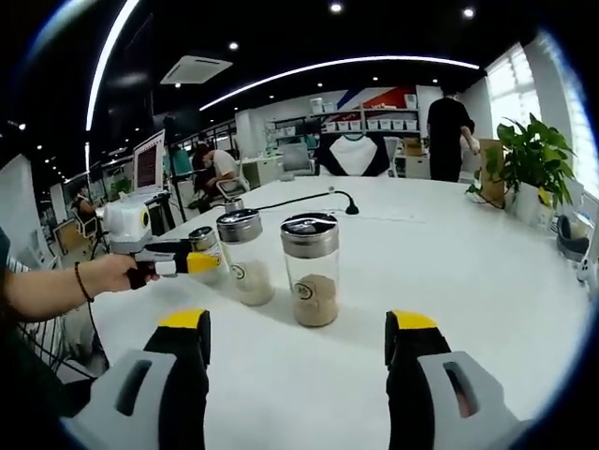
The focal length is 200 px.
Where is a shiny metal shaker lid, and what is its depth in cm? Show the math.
Pixel: (311, 233)
Endpoints: (281, 235), (338, 235)
Apparent size = 338 - 281 = 57 px
True size ≈ 5.0 cm
Distance = focal length * true size / apparent size = 200 * 5.0 / 57 = 17.5 cm
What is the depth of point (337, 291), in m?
0.198
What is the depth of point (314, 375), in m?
0.147
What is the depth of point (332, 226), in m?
0.169
